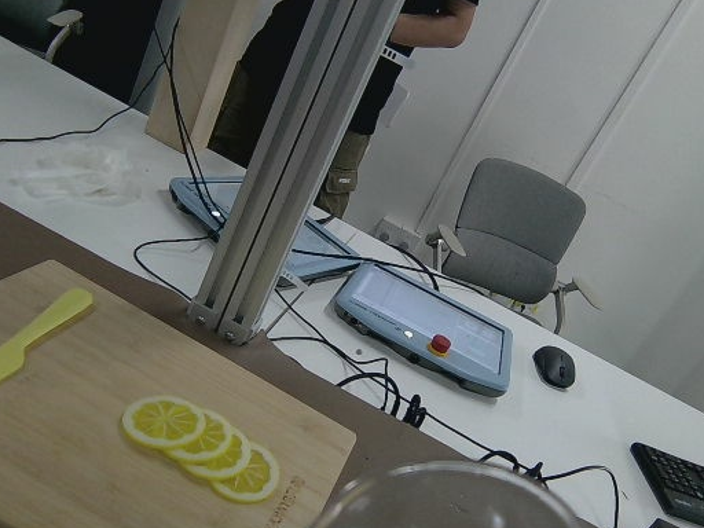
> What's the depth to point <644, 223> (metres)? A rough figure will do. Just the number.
2.3
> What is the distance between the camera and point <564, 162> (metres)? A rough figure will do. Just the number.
2.3
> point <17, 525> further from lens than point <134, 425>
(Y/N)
N
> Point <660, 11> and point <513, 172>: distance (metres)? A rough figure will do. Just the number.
0.8
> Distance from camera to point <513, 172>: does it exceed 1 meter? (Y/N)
Y
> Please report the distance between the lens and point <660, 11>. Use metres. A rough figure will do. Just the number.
2.1
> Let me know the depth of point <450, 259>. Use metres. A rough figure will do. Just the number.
2.0
